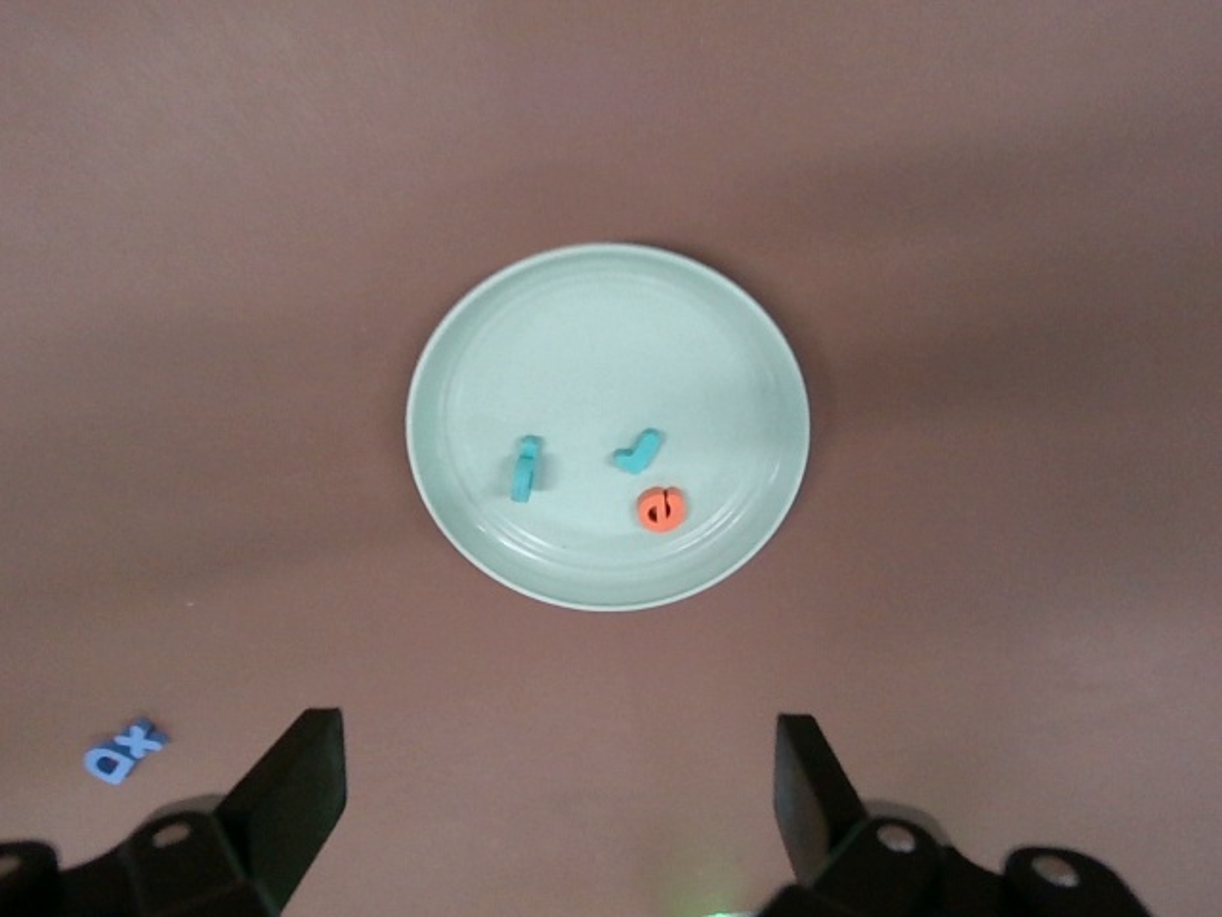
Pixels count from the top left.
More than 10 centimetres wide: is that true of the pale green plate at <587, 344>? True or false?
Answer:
True.
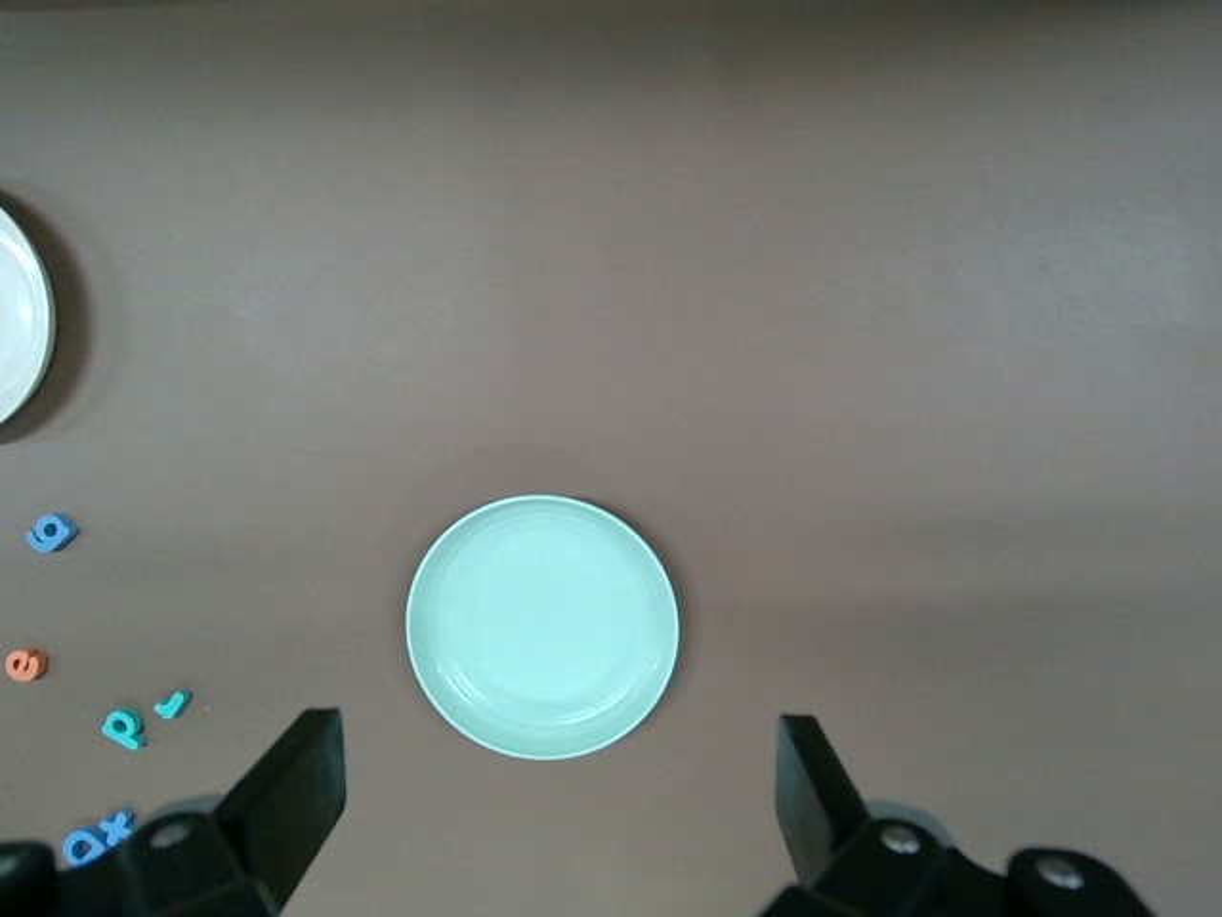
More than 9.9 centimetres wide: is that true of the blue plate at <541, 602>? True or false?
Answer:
True.
